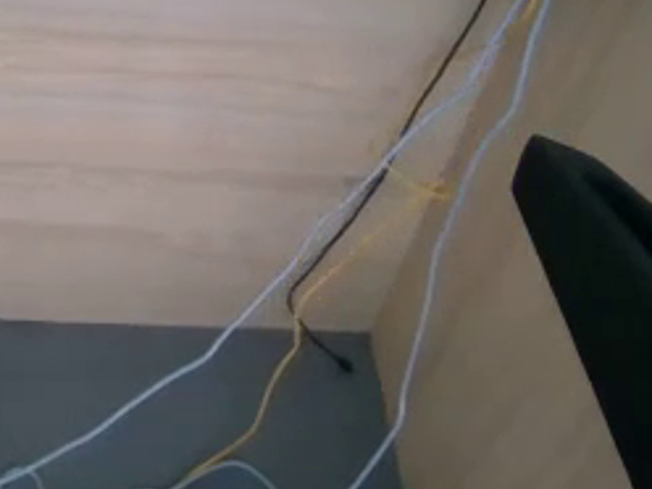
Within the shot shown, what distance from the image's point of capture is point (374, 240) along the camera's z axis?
1.186 metres

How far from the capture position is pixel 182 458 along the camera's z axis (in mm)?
1145

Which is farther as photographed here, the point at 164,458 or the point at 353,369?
the point at 353,369

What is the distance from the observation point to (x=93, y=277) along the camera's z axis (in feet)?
3.796

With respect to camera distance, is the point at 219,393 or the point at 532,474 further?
the point at 219,393

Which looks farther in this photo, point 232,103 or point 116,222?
point 116,222

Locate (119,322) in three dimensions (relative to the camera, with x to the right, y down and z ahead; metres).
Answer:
(-0.293, 0.116, 1.240)

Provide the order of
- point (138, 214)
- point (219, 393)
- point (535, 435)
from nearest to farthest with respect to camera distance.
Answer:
point (535, 435)
point (138, 214)
point (219, 393)

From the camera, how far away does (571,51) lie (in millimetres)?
880

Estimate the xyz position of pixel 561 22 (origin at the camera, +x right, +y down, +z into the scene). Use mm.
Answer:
(217, -210, 893)

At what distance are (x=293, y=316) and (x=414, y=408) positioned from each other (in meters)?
0.208

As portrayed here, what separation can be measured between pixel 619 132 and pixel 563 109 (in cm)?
8.0

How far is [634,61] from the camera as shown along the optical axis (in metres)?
0.798

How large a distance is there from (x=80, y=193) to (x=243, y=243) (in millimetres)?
228

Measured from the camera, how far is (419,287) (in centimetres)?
117.1

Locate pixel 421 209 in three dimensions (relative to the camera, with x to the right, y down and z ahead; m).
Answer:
(0.114, -0.043, 1.150)

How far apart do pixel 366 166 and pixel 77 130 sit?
1.146ft

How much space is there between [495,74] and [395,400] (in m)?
0.470

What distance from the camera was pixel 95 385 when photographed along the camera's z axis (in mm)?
1172

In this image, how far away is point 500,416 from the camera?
3.237 feet

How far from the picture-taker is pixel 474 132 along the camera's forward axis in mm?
1036

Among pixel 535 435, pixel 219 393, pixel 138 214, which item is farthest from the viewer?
pixel 219 393

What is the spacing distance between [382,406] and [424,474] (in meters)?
0.140
